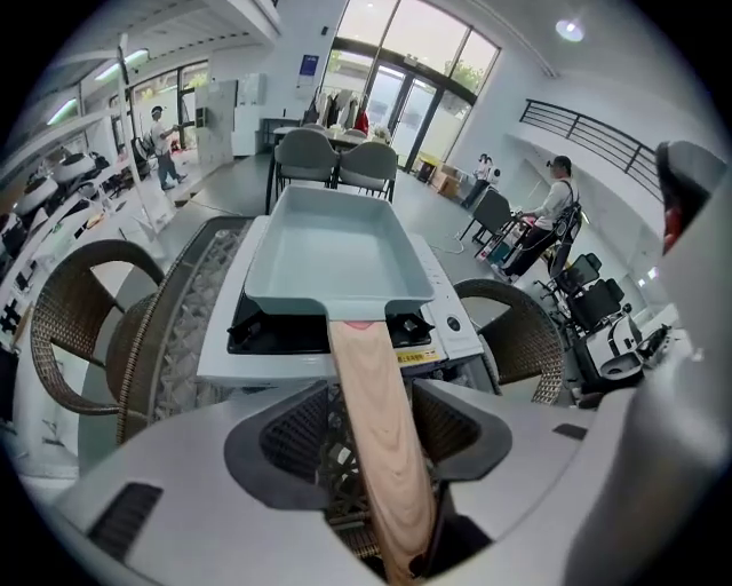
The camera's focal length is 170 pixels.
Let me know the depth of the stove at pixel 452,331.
Close to 21.5 cm.
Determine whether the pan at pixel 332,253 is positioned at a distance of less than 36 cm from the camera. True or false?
true
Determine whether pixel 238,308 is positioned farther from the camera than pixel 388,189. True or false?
false
